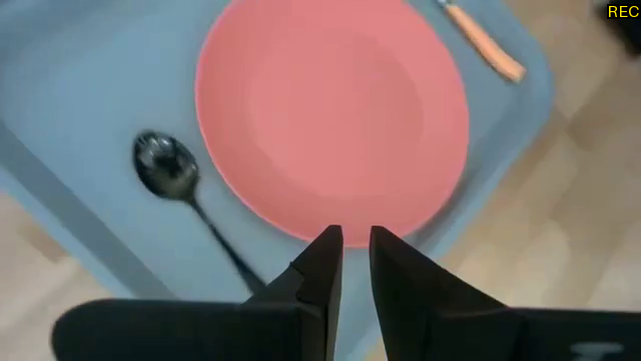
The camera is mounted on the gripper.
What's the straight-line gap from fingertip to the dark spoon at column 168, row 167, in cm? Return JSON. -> {"estimate_cm": 19.0}
